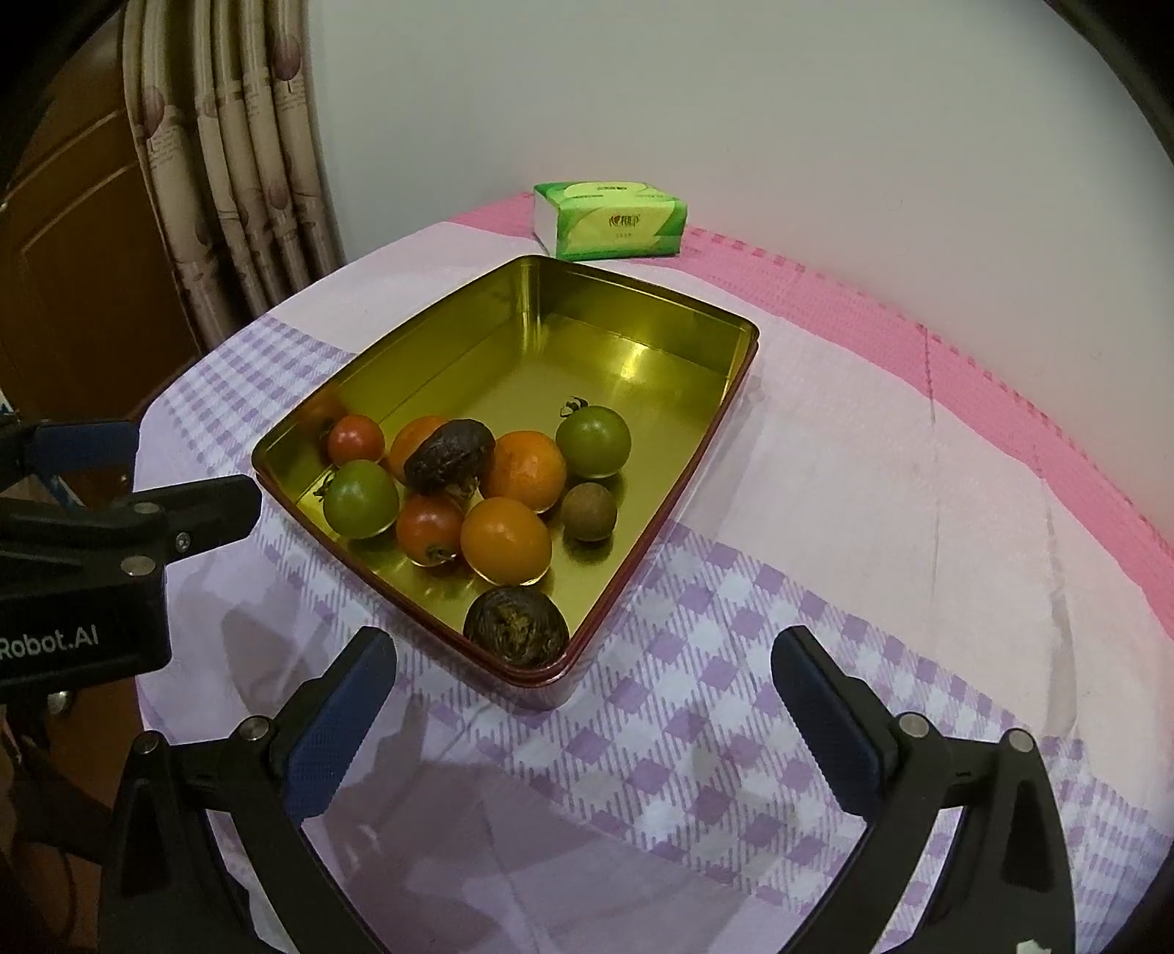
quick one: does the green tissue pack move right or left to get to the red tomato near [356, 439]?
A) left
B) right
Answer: A
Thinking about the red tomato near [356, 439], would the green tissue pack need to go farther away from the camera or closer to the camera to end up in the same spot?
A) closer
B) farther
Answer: A
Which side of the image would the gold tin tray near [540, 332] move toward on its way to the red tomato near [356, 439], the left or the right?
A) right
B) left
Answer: B
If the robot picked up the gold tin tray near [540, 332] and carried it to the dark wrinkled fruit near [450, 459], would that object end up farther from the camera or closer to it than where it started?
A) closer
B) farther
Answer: A
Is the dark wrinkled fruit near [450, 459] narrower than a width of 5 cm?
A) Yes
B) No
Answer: A
